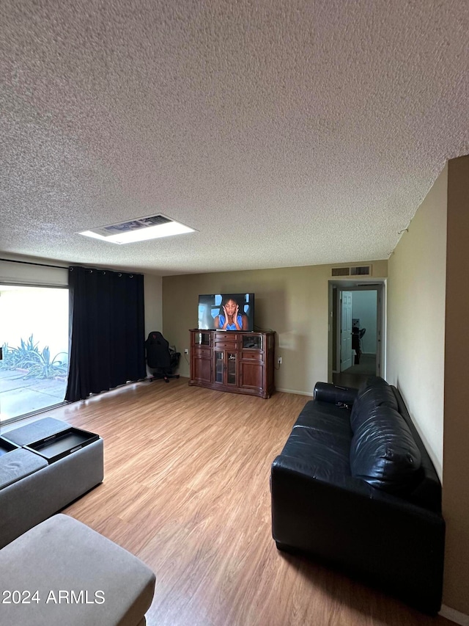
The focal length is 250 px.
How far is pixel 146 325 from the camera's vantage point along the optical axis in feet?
18.1

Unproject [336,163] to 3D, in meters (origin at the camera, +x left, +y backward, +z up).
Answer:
(-0.51, -1.25, 0.75)

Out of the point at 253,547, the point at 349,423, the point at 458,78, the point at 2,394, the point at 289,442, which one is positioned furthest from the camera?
the point at 2,394

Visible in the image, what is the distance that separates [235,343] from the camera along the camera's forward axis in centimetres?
462

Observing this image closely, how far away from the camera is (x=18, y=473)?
1.75 m

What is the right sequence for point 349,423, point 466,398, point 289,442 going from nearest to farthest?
1. point 466,398
2. point 289,442
3. point 349,423

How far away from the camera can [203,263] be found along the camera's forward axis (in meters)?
4.09

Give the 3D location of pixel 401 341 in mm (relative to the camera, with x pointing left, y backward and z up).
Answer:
(-1643, -2465, -280)

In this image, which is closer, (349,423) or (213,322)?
(349,423)

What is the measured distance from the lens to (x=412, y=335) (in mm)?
1931

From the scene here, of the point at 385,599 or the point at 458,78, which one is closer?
the point at 458,78

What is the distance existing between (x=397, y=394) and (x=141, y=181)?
292cm

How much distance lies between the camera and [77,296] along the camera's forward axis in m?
4.11

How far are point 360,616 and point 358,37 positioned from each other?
7.69 feet

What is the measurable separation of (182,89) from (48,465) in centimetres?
249

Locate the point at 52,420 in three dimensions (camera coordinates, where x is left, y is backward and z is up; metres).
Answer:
(1.88, -2.59, -1.11)

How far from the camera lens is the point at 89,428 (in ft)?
10.7

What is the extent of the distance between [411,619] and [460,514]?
602 mm

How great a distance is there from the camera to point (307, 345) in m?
4.52

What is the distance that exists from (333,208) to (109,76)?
1535 millimetres

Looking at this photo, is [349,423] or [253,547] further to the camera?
[349,423]

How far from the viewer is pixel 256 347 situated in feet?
14.8

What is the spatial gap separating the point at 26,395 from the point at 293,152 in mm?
4781
